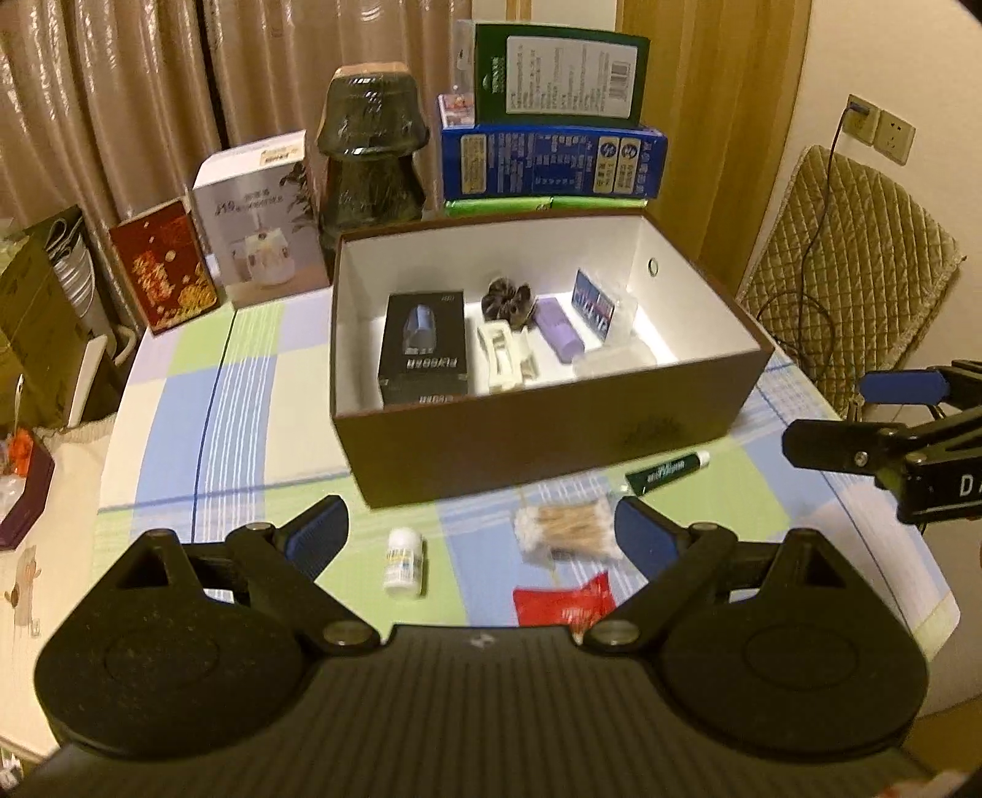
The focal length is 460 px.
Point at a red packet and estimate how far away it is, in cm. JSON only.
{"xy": [568, 605], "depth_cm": 27.5}
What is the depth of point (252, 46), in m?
0.965
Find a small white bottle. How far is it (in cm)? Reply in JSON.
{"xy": [405, 562], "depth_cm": 30.1}
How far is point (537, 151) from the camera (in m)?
0.483
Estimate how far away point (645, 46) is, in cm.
39.1
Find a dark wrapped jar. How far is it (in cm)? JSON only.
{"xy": [372, 151], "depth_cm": 42.0}
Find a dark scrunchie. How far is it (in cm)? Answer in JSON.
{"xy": [508, 299], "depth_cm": 49.8}
